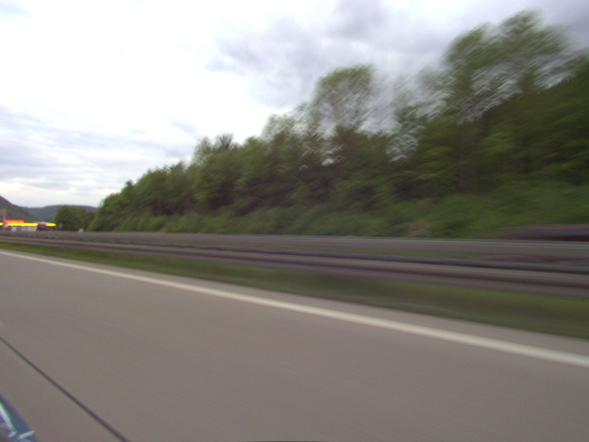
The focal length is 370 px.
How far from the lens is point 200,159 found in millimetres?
63583

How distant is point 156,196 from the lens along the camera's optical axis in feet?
255

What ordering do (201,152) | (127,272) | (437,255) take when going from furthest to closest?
(201,152), (127,272), (437,255)

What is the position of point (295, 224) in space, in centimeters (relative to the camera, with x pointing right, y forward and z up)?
(14, 4396, -40)

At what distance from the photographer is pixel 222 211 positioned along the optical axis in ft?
184

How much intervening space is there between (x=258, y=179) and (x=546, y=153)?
34717 millimetres

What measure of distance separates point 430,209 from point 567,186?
10592 millimetres

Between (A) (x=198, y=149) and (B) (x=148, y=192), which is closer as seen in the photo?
(A) (x=198, y=149)

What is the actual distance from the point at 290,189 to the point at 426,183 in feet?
58.2

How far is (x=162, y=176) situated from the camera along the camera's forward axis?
77327 millimetres

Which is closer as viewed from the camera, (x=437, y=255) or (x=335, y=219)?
(x=437, y=255)

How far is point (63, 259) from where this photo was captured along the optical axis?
53.8ft

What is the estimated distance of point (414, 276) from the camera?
21.3 feet

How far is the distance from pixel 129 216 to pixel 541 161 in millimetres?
71746

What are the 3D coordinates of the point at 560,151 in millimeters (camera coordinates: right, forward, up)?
(26980, 37730, 6854)

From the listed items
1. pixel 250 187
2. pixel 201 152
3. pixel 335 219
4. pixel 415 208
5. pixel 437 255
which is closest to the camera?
pixel 437 255

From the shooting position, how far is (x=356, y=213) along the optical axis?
40.7m

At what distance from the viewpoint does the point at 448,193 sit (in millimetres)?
40722

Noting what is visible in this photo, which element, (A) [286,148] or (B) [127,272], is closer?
(B) [127,272]

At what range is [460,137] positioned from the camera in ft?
128

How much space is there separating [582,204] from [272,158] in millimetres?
35306

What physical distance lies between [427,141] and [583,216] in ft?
55.0

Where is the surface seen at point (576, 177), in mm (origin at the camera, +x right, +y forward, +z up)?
(26400, 34895, 3954)
